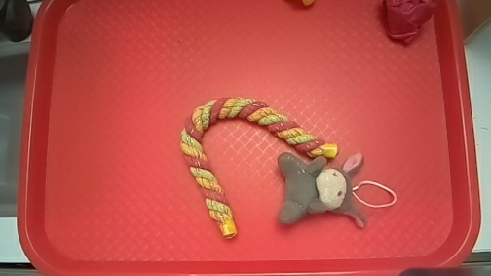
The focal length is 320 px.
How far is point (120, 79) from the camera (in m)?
0.301
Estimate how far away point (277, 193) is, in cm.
28.6
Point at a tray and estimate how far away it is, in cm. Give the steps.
Position in the image: (106, 93)
Opposite edges: (24, 124), (470, 120)
Apparent span = √((470 - 24)² + (124 - 120)²) = 446 px
Real span ≈ 40.7 cm
Distance = focal length · real span / apparent span = 320 · 40.7 / 446 = 29.2 cm
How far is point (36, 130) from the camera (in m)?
0.288
